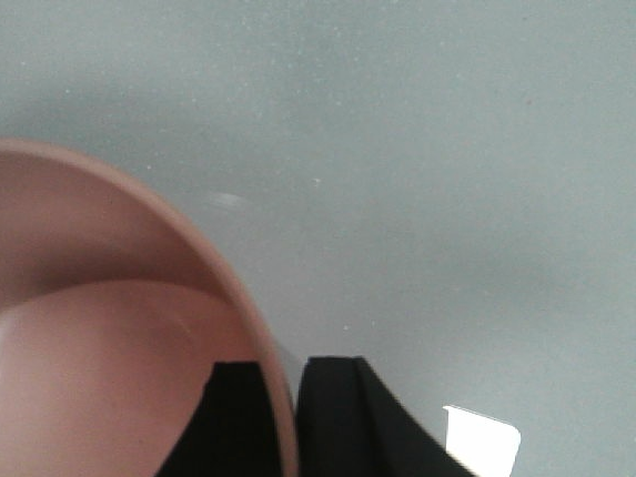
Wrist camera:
To bring the jaws onto the pink bowl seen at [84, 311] vertically in the wrist view, the gripper should travel 5 mm up.
Horizontally, the pink bowl is offset from the gripper to the left.
The remaining forward travel before the fingers are even with the pink bowl is 34 mm.
